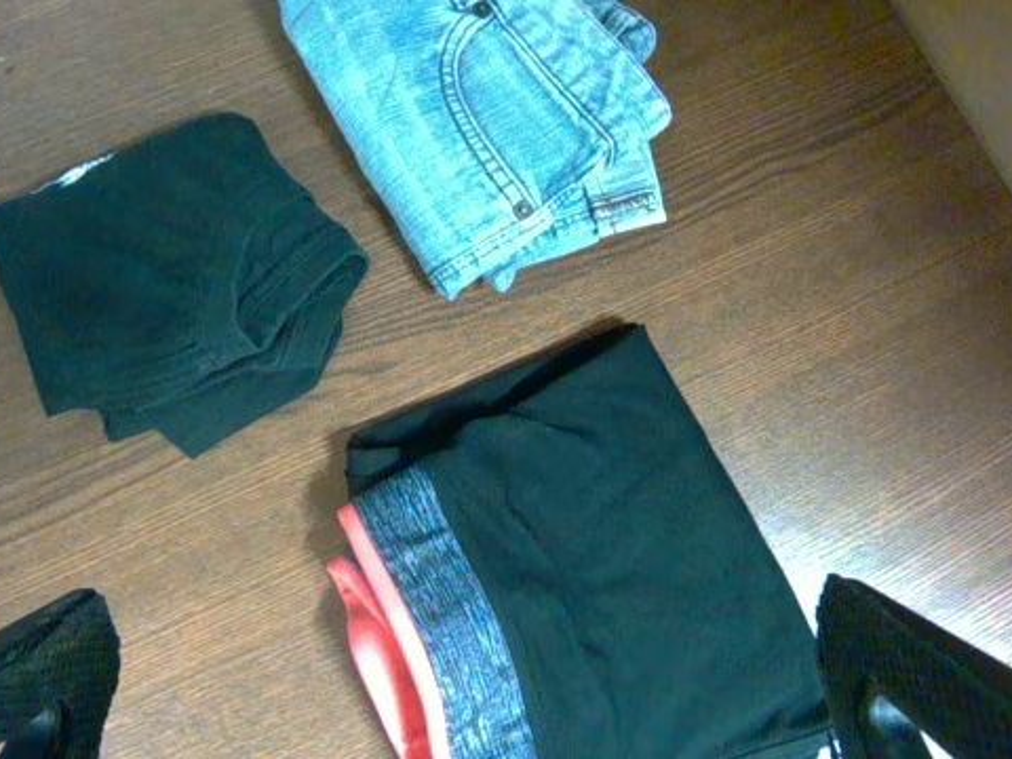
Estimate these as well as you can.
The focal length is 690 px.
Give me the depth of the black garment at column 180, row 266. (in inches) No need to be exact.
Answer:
Somewhere near 13 in.
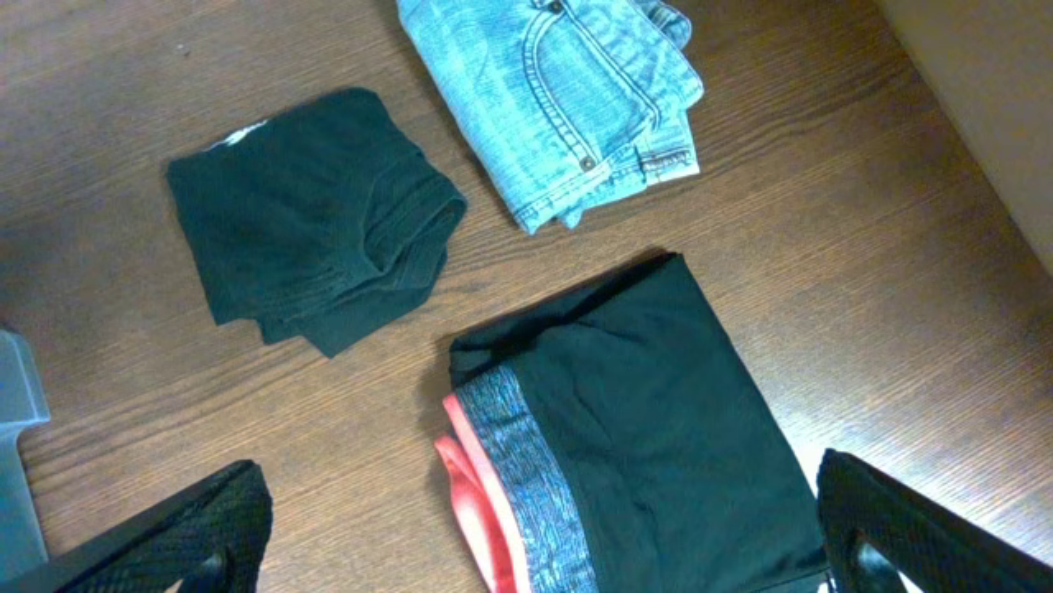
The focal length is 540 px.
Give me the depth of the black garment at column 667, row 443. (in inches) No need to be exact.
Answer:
Somewhere near 13 in.
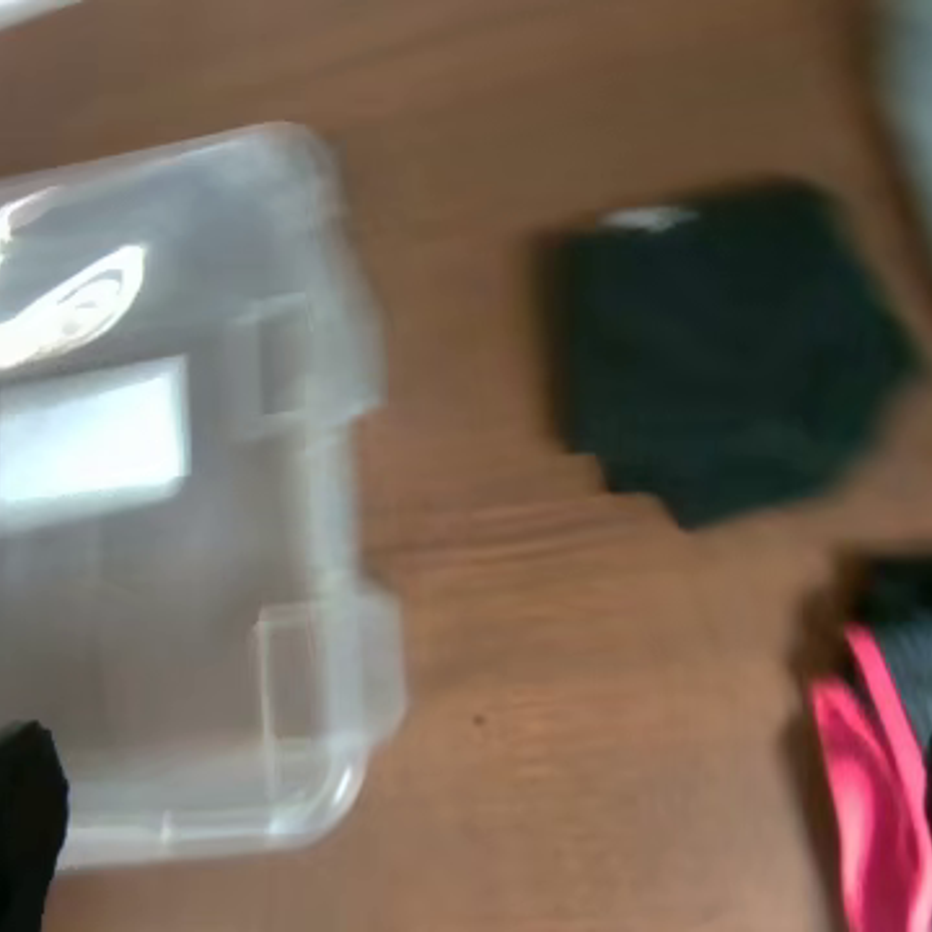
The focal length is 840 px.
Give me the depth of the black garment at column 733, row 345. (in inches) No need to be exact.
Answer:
Somewhere near 16 in.
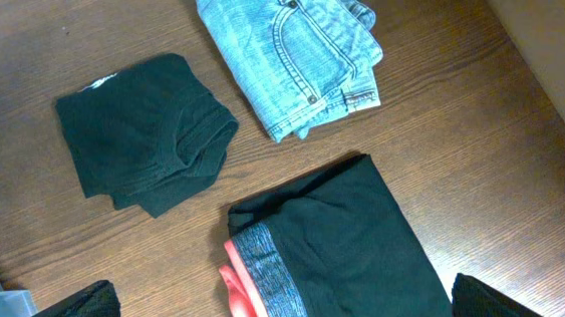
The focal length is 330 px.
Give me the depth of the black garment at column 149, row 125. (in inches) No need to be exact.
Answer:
Somewhere near 13 in.
